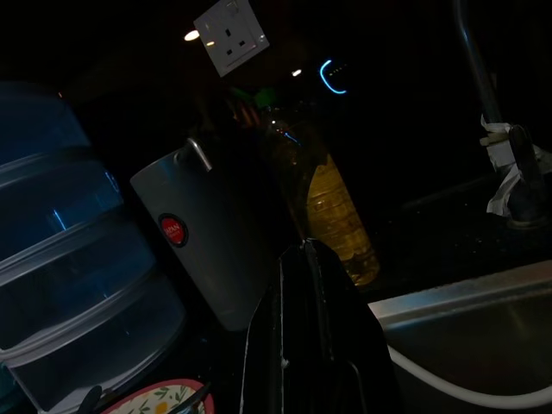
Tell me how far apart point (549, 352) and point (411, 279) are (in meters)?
0.135

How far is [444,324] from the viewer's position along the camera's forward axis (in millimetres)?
360

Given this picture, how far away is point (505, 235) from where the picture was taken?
382 mm

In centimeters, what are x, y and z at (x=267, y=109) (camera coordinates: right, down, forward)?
(-1.0, -10.7, 42.0)

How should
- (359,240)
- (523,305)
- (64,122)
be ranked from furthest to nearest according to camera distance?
1. (64,122)
2. (359,240)
3. (523,305)

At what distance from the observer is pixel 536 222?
14.36 inches

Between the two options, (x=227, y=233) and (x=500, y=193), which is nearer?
(x=500, y=193)

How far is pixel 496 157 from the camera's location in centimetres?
36.2

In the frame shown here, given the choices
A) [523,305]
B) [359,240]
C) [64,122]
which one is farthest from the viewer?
[64,122]

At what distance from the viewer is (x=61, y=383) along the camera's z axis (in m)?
0.494

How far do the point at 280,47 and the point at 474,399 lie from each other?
17.87 inches

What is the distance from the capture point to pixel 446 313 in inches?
14.25

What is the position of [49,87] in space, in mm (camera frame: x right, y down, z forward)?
(-337, -165, 518)

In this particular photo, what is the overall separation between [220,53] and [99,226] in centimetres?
29.1

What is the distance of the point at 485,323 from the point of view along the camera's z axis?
346 millimetres

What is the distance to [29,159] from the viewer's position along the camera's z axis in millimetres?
432

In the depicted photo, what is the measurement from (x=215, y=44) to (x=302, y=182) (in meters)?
0.230

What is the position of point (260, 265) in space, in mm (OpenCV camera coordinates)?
(-21, 86, 454)

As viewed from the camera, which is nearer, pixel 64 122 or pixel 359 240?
pixel 359 240

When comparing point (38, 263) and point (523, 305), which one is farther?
point (38, 263)

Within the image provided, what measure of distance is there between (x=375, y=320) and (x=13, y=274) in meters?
0.500

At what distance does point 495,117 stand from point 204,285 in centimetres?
39.0

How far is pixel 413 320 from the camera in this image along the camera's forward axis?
1.222 feet
